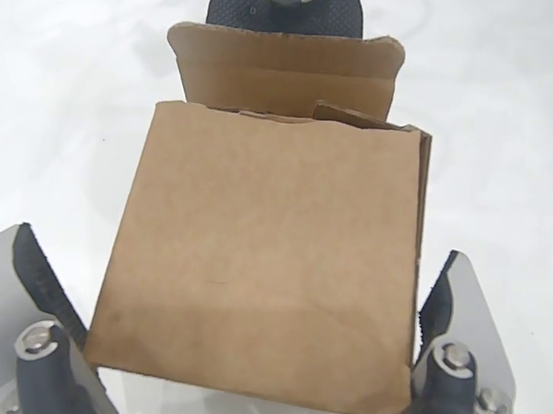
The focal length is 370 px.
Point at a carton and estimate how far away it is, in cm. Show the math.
Pixel: (278, 208)
Edge pixels: (133, 180), (420, 237)
Span in the image = √((420 - 133)² + (237 - 180)²) = 293 px
Physical span ≈ 8.3 cm
Depth = focal length × physical span / span in the image = 370 × 8.3 / 293 = 10.5 cm
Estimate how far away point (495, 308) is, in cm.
17.4
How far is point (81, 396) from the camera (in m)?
0.073
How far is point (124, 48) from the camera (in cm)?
25.6
